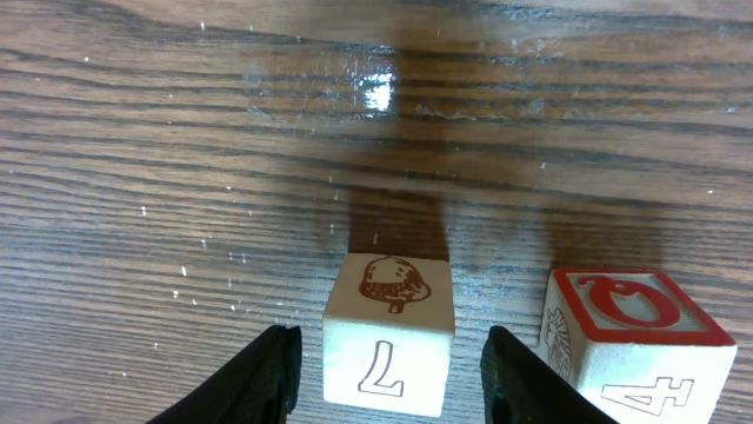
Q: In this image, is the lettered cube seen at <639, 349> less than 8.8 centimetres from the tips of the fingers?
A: Yep
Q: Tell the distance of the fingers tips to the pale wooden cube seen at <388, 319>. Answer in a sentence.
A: The Euclidean distance from the gripper fingertips to the pale wooden cube seen at <388, 319> is 0.5 inches.
